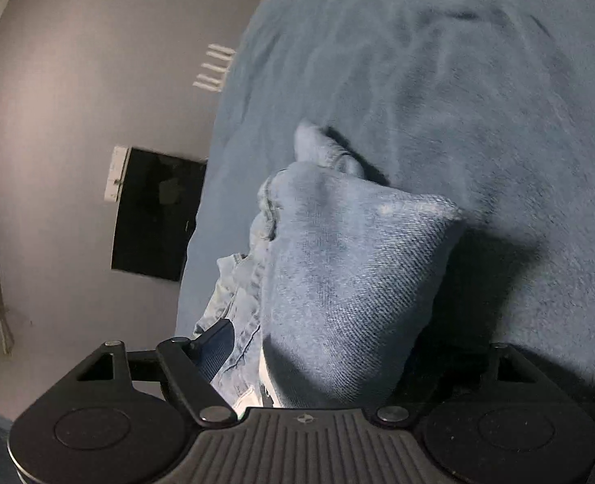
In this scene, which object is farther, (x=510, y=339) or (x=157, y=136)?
(x=157, y=136)

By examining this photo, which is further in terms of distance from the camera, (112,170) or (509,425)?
(112,170)

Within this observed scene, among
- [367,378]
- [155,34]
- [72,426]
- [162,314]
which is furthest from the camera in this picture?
[162,314]

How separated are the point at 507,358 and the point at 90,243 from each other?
204.2 cm

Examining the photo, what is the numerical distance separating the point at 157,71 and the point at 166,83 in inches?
3.81

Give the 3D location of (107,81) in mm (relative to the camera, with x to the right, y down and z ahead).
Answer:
(-1095, -932, 1291)

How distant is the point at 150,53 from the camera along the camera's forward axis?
1.310m

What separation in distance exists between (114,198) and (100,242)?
0.297 metres

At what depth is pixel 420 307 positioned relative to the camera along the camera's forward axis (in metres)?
0.091

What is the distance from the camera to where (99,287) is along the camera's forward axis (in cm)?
168.0

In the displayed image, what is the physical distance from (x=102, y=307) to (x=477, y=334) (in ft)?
7.198

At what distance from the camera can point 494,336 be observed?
10.3cm

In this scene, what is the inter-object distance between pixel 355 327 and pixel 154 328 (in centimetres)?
215.8

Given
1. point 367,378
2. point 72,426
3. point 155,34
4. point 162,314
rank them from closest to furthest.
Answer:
point 72,426
point 367,378
point 155,34
point 162,314

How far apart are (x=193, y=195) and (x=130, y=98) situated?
2.313 ft

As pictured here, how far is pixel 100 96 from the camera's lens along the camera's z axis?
4.296ft

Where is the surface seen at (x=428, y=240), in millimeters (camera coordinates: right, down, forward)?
(40, -1, 87)

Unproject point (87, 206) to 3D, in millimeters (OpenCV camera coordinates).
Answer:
(-1283, -228, 1502)

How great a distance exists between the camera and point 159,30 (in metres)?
1.269

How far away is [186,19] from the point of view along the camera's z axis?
4.226 feet

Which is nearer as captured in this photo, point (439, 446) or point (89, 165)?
point (439, 446)

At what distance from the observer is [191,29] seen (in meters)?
1.323

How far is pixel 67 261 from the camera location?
1553 millimetres
